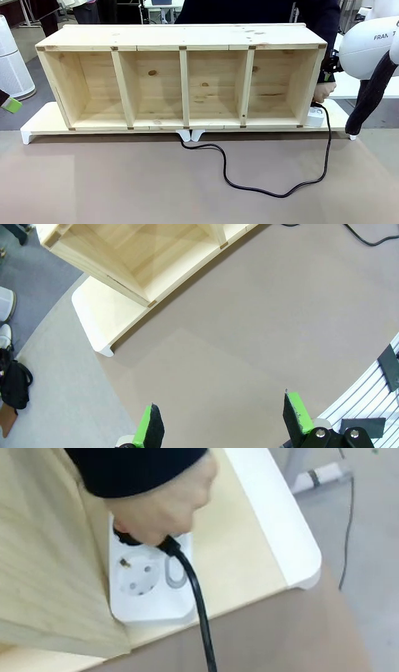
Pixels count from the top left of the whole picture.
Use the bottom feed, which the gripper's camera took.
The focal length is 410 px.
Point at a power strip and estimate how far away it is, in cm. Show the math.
Location: (142, 575)
Edges: (109, 571), (182, 569)
Span in pixels = √((182 − 109)² + (571 − 569)²) = 73 px
Physical span ≈ 6.1 cm
Distance from the camera = focal length × physical span ÷ span in pixels = 410 × 6.1 ÷ 73 = 34.3 cm
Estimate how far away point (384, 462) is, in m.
1.38
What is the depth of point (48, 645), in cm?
19.6
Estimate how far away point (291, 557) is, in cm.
35.7
